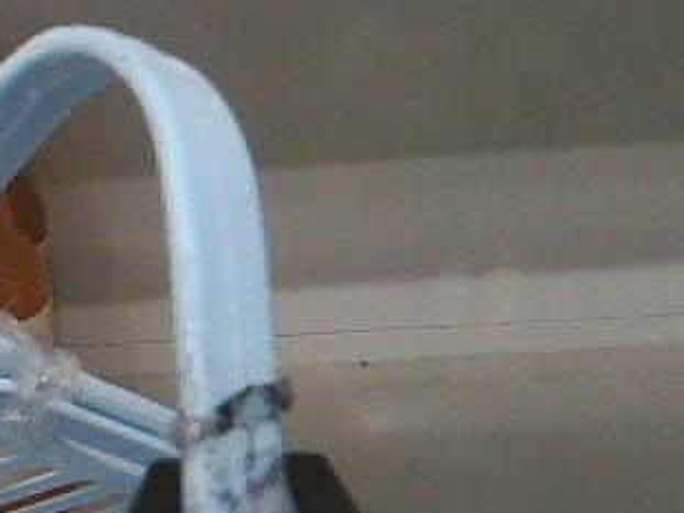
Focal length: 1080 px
Work out how far the spot at (311, 384) is from the camera's viewpoint. Measure in cm.
approx. 61.5 centimetres

Give an estimate of the distance between the spot at (583, 194) and the spot at (262, 175). Measure in cm.
approx. 18.3 centimetres

Tell me the distance between the camera and the spot at (60, 507). Measure in cm.
approx. 23.0 centimetres

please estimate depth for the spot at (583, 194)
Measure in cm.
approx. 62.9 centimetres

